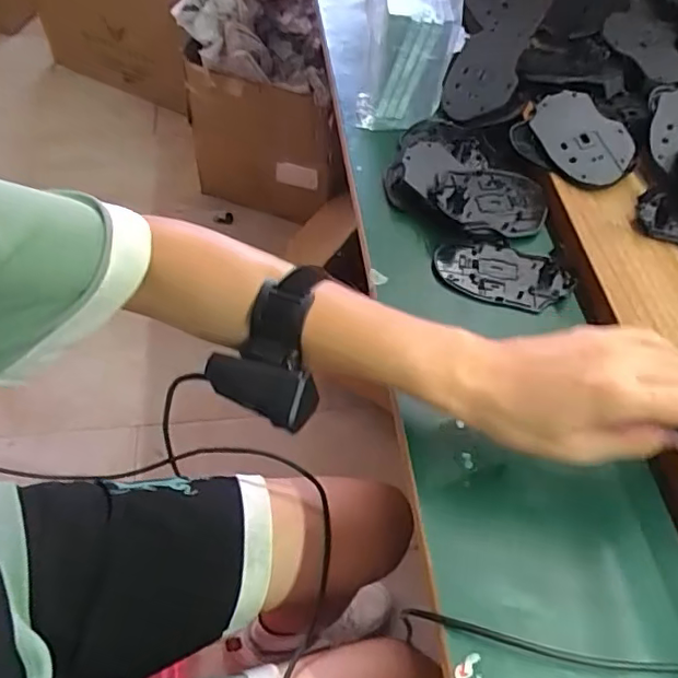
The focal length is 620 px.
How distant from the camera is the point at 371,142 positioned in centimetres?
61.2

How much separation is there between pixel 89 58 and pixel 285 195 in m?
0.76

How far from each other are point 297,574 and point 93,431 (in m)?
0.83

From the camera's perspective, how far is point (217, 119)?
135.8cm

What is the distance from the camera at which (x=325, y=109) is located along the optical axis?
3.918ft

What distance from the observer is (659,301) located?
49.9 centimetres

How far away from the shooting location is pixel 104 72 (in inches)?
67.83

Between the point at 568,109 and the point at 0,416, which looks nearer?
the point at 568,109

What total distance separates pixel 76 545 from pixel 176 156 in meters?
1.46

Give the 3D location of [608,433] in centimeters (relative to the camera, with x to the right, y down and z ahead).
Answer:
(15.5, 5.4, 35.3)

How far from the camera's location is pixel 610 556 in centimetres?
41.9

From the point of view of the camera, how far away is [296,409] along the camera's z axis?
384 millimetres

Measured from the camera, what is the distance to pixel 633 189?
1.845ft

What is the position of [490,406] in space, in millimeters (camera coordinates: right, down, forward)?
(91, 40, 368)

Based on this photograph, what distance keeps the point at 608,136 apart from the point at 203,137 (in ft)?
3.50

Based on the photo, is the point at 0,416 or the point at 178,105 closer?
the point at 0,416

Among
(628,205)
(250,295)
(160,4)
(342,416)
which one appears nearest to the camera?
(250,295)

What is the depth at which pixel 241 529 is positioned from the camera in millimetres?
540

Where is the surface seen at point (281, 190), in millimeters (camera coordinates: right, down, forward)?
(-136, -351, 1458)

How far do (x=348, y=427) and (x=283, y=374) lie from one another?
86.6 centimetres

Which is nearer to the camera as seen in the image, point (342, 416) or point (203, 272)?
point (203, 272)

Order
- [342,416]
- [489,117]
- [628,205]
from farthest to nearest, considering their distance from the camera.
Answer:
[342,416]
[489,117]
[628,205]

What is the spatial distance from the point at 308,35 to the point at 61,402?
2.932 ft
